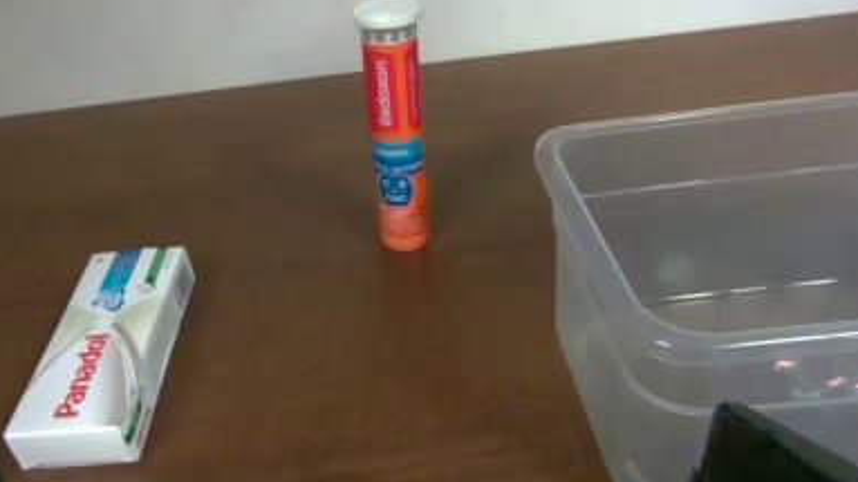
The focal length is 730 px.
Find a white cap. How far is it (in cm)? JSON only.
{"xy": [390, 12], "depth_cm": 33.8}
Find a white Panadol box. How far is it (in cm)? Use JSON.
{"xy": [81, 415], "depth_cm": 29.4}
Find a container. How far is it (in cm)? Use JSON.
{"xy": [814, 243], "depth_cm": 34.1}
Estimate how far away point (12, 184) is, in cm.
52.0
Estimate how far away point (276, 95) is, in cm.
60.1
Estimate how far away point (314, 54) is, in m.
0.615
